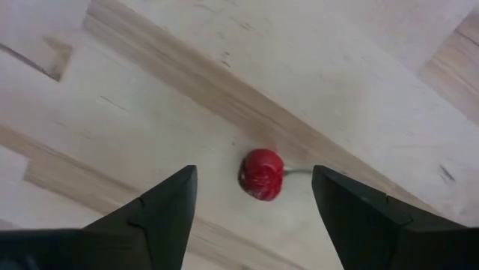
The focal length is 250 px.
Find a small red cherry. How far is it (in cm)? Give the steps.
Pixel: (261, 175)
Opposite edges: (259, 200), (281, 157)
Size in pixels = sqrt((281 - 259)^2 + (200 - 157)^2) = 48 px
Actual size ≈ 2.1 cm
Depth = focal length * actual size / size in pixels = 250 * 2.1 / 48 = 10.9 cm
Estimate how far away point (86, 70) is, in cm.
10.4
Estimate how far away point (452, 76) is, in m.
0.11
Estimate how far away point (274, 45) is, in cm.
10.1
